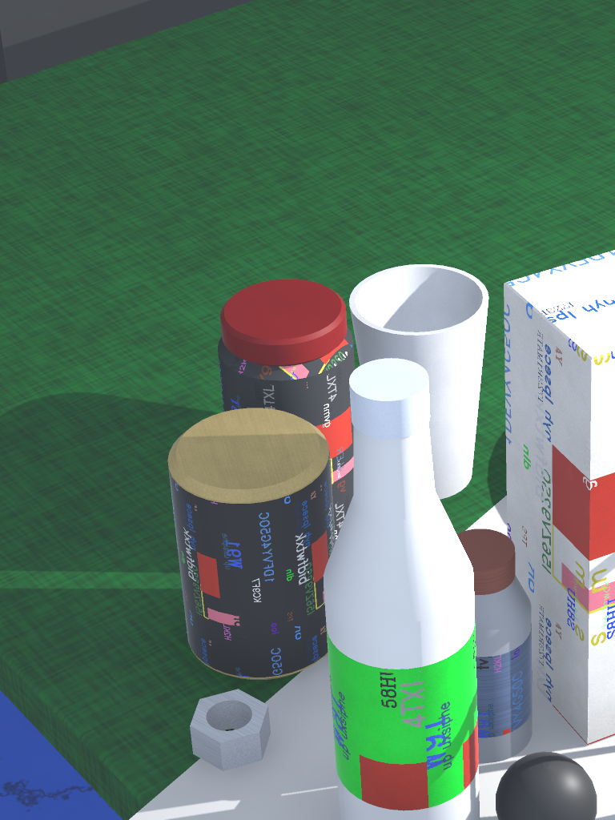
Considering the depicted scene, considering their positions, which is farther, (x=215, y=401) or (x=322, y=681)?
(x=215, y=401)

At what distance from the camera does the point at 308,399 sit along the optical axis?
1083 millimetres

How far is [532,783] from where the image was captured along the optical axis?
0.943 metres

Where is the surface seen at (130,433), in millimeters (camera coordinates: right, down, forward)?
(-97, 13, 1253)

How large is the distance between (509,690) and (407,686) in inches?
4.28

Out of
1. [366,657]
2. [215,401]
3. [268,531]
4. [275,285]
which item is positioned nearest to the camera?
[366,657]

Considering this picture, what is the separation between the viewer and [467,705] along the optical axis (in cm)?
92.1

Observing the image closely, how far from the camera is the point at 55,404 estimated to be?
128.3 cm

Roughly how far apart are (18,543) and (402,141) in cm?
48.5

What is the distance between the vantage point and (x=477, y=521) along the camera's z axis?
116.6cm

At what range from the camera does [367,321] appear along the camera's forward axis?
113.0cm

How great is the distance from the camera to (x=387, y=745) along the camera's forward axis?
91.6cm

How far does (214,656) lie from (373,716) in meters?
0.173

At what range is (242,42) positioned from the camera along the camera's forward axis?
1.681 metres

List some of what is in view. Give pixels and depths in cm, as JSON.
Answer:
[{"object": "bottle", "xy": [400, 618], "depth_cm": 88.0}, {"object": "cup", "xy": [436, 351], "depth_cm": 112.4}]

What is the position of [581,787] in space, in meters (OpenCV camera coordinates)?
(0.114, 0.157, 0.945)

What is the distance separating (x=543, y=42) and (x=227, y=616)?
73.3 centimetres

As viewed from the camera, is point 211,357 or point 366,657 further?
point 211,357
